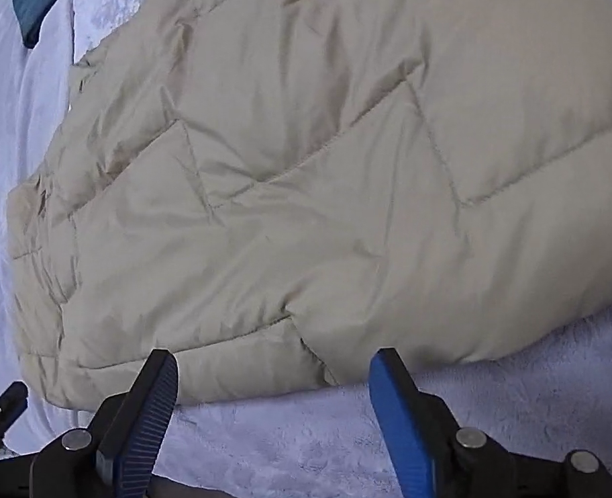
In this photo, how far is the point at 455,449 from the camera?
71 millimetres

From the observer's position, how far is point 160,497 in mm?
1199

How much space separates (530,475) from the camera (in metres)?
0.066

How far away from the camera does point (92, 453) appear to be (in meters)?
0.066

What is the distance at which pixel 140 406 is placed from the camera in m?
0.084

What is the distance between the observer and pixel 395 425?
0.092m

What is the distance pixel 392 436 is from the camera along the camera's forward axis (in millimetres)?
92

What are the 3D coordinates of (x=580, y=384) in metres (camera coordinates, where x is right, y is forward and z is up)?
(0.118, 0.139, -0.057)

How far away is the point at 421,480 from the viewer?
0.070 meters

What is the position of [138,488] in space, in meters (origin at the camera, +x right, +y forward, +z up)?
(-0.035, 0.073, -0.052)

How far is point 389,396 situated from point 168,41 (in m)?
0.205

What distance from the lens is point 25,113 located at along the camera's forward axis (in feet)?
1.757

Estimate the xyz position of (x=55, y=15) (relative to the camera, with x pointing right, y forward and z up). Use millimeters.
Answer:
(-420, 520, 404)
